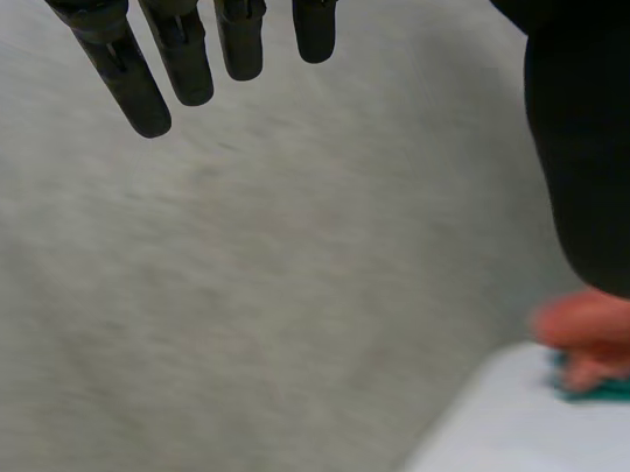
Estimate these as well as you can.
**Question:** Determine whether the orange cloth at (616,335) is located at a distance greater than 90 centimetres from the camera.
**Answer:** no

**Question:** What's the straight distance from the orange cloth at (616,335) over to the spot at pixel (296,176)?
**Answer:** Around 53.5 centimetres.

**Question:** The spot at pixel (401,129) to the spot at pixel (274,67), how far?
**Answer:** Around 30.8 centimetres, point to point.

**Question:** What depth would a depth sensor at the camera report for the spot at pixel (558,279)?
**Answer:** The camera is 109.8 centimetres from the spot at pixel (558,279).

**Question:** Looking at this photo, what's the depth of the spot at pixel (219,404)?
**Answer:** Somewhere near 61.4 centimetres.

